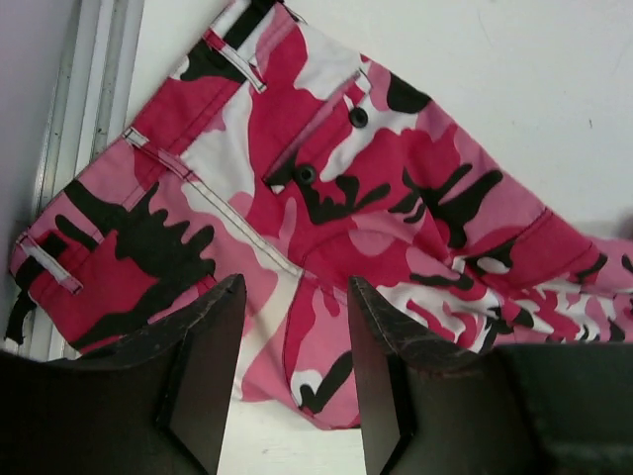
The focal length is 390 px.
The black button at (359, 118) right of the gripper? Answer yes or no.
Yes.
Say whether the arm needs to shift left or right to align with the cloth at (284, 163).
Left.
How much more must the gripper move forward for its fingers to be level with the black button at (359, 118) in centimetres?
21.1cm.
How far is the cloth at (284, 163) beyond where the jaws currently end, along the gripper axis in centimetres?
17.3cm.
